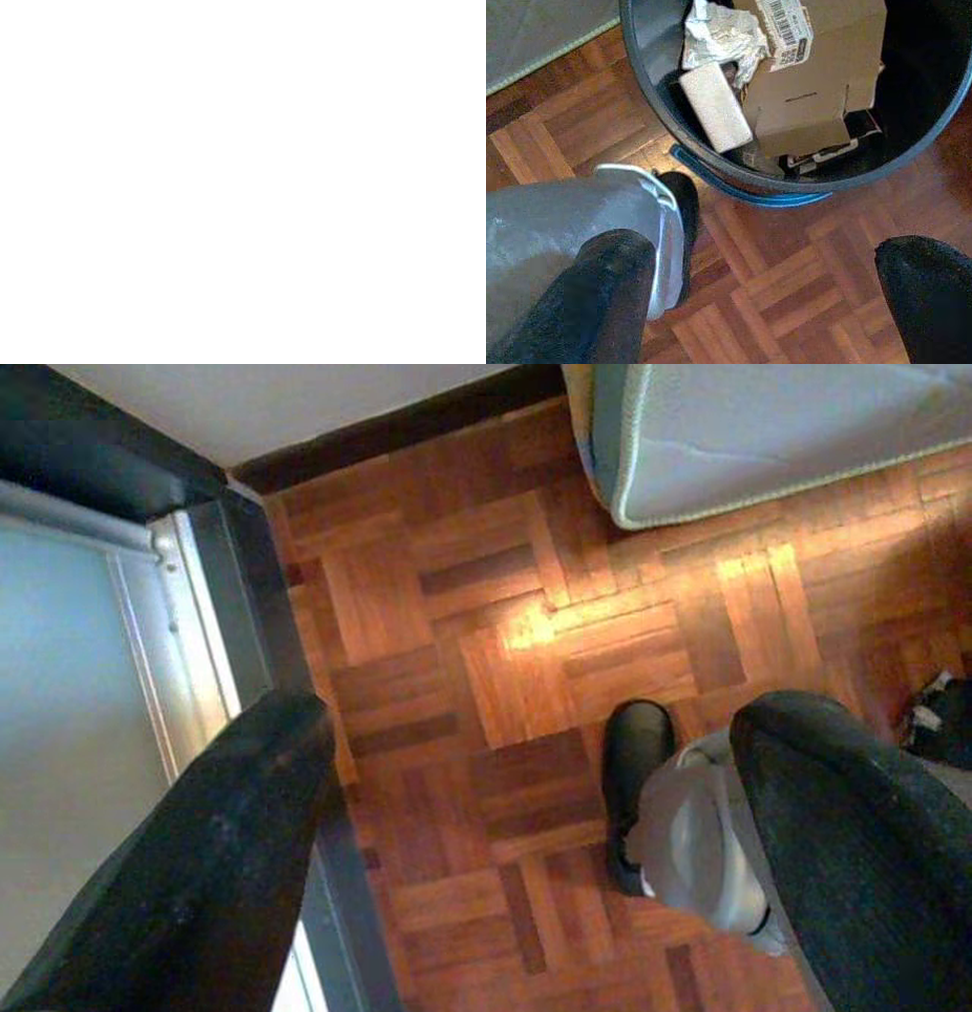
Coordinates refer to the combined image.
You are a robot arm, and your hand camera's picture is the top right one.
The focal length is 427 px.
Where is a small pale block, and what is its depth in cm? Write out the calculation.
Location: (715, 106)
Edges: (697, 69), (736, 146)
Apparent span = sqrt((736 - 697)^2 + (146 - 69)^2) = 86 px
Physical span: about 8.0 cm
Depth = focal length * physical span / apparent span = 427 * 8.0 / 86 = 39.7 cm
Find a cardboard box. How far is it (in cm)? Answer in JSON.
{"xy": [811, 67], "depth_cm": 44.0}
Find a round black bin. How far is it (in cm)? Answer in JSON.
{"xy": [953, 98], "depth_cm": 33.8}
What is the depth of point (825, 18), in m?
0.437
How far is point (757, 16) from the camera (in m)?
0.467
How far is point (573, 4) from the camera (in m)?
0.513
